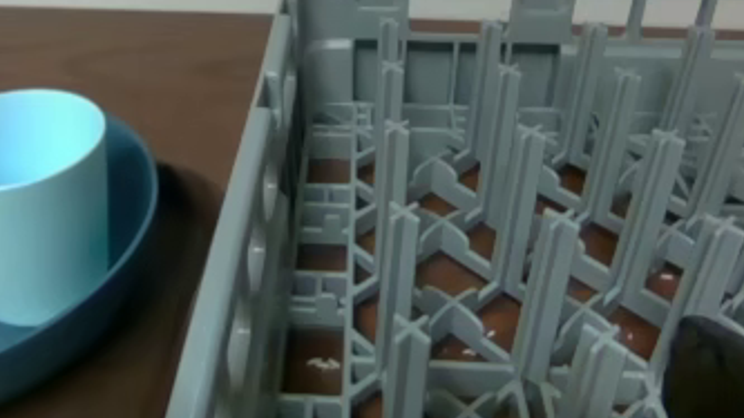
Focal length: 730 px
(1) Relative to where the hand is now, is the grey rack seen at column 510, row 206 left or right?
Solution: I'd say right.
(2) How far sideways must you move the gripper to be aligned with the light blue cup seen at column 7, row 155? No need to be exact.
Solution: My estimate is 5 in left.
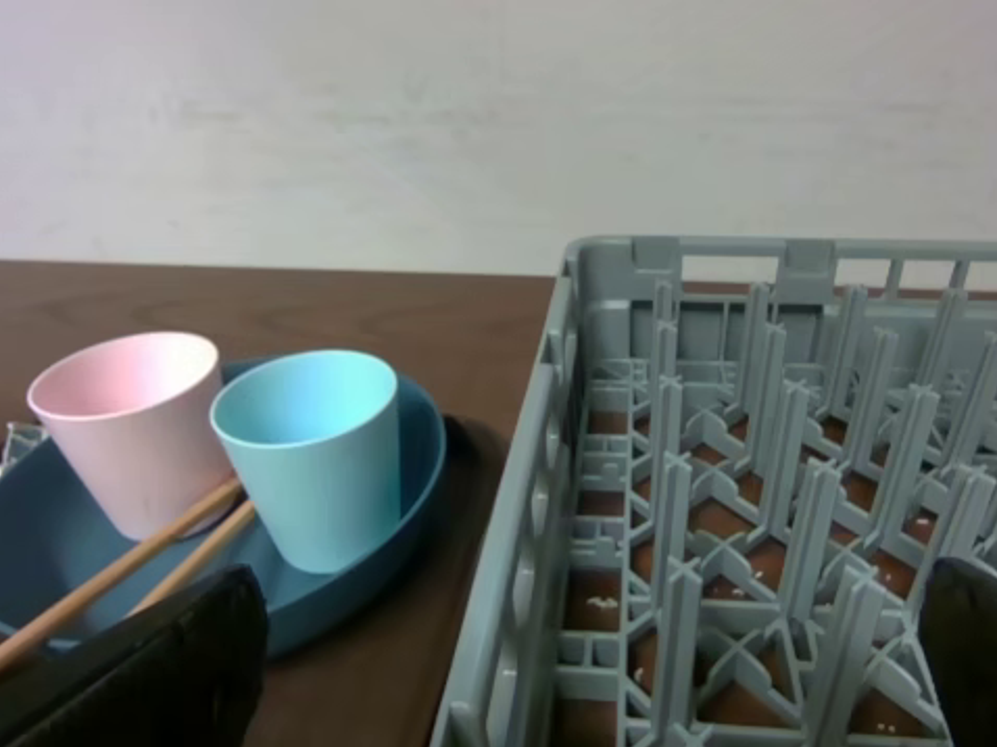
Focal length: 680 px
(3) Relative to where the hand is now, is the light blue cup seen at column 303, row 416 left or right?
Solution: I'd say left.
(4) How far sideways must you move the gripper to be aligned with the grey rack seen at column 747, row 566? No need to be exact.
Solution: My estimate is 3 in right.
